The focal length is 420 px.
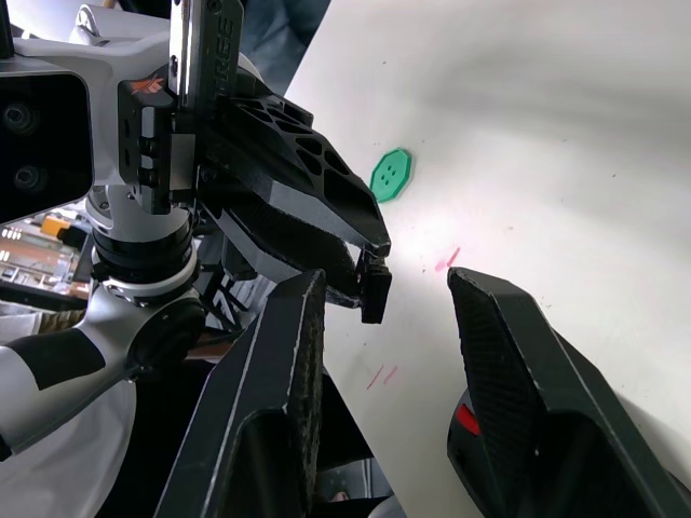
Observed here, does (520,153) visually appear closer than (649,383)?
No

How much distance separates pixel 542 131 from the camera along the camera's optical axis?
0.813 feet

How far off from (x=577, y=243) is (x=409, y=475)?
0.16 meters

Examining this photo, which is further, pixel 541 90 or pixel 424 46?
pixel 424 46

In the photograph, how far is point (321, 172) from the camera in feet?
0.36

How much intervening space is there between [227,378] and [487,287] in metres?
0.05

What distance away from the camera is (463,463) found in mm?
196

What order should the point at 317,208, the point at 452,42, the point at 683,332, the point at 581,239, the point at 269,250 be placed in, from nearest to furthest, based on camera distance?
1. the point at 317,208
2. the point at 269,250
3. the point at 683,332
4. the point at 581,239
5. the point at 452,42

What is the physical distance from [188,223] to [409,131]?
7.78 inches

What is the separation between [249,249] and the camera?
13.3 cm

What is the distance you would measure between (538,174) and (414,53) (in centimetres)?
21.4

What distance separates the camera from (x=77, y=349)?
29.0 centimetres

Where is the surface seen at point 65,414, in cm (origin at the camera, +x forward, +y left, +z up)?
(29.0, 19.5, -11.4)

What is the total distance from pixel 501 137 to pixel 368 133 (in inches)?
6.58

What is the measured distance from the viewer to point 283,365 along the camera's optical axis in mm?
63

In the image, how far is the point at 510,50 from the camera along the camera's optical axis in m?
0.29

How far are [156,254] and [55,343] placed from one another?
9.9cm

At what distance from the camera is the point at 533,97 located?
10.28 inches

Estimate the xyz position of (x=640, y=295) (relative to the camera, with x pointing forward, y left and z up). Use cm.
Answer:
(17.9, -12.9, -1.8)

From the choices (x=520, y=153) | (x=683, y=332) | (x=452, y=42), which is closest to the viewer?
(x=683, y=332)

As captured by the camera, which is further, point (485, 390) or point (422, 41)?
point (422, 41)

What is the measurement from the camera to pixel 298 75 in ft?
2.11

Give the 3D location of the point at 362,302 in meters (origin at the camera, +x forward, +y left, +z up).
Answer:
(0.111, -0.005, -0.013)
